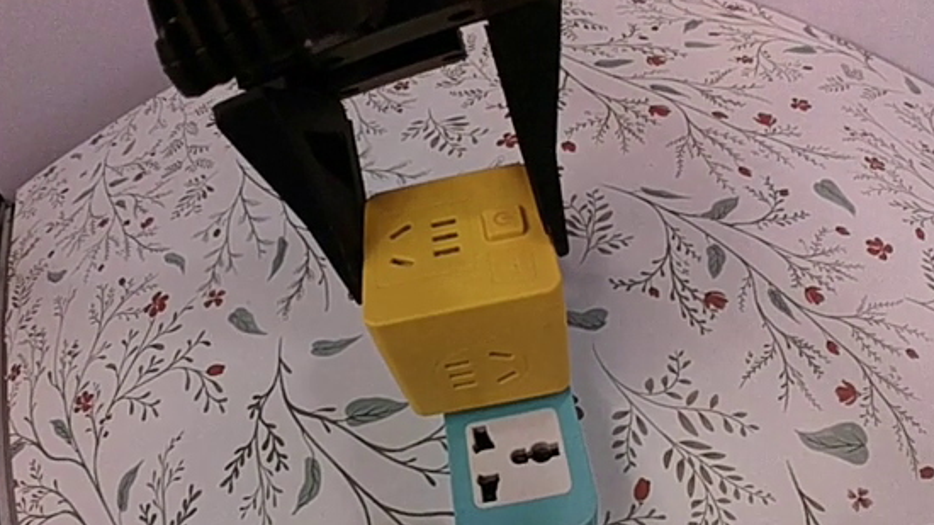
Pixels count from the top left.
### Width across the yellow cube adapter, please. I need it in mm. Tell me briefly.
Looks like 58 mm.

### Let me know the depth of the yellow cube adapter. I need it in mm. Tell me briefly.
165 mm from the camera.

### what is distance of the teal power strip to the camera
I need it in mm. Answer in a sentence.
I'd estimate 190 mm.

